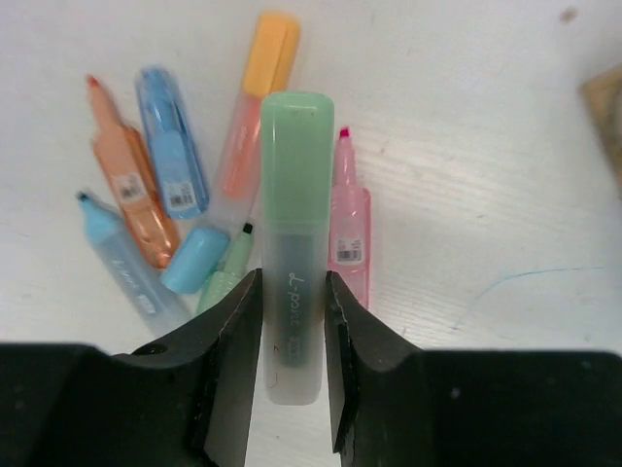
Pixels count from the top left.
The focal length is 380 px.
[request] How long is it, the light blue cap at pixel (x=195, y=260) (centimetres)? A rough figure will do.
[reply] 4 centimetres
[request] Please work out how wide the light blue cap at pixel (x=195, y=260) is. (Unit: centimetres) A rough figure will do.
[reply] 2 centimetres
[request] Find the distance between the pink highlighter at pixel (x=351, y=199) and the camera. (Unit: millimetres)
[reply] 210 millimetres
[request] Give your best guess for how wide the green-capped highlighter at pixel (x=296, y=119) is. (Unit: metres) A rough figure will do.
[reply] 0.02 metres
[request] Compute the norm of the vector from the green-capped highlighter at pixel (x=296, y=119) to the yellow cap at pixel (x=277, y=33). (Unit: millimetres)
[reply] 100 millimetres
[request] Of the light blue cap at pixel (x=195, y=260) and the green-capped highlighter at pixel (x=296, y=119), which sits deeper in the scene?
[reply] the light blue cap
